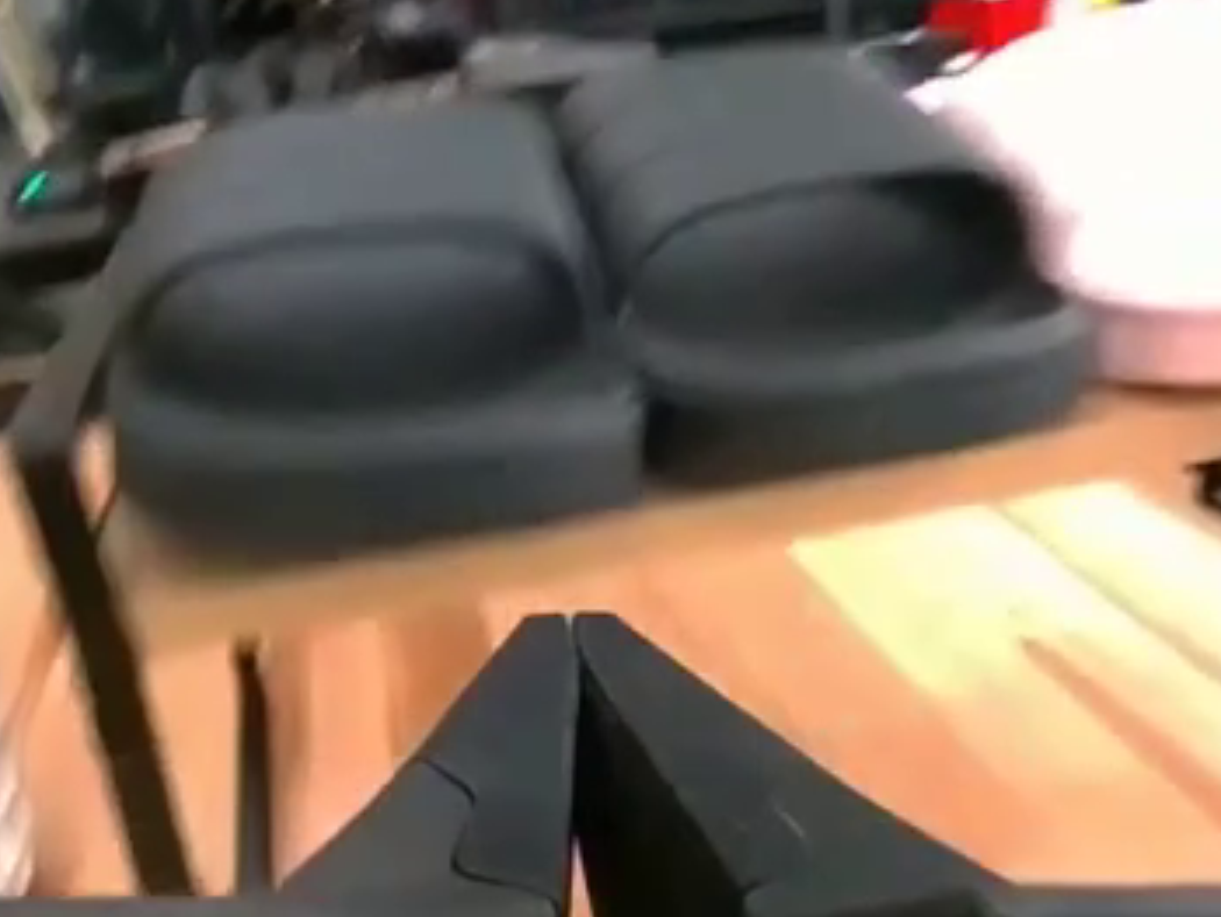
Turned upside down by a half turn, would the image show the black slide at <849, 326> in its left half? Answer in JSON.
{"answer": "yes"}
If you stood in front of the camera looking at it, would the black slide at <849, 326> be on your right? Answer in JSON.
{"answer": "no"}
